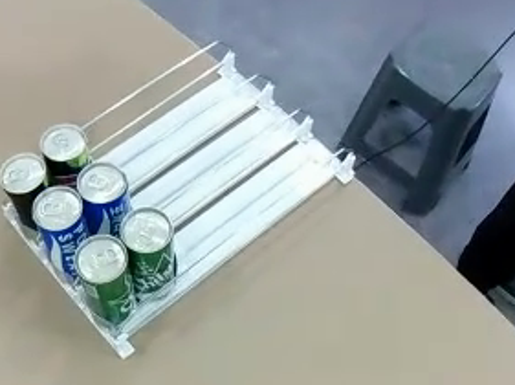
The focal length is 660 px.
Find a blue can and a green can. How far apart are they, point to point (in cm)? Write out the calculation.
Blue can: pixel (101, 182), depth ≈ 66.9 cm
Green can: pixel (147, 231), depth ≈ 64.6 cm
Gap in the image plane ≈ 7.1 cm
Depth gap = 66.9 - 64.6 = 2.3 cm
Distance = sqrt(gap in the image plane^2 + depth gap^2) = sqrt(7.1^2 + 2.3^2) = 7.5 cm
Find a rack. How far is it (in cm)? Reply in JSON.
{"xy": [228, 164], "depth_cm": 83.6}
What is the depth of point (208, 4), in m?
2.160
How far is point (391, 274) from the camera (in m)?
0.767
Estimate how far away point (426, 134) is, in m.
1.822
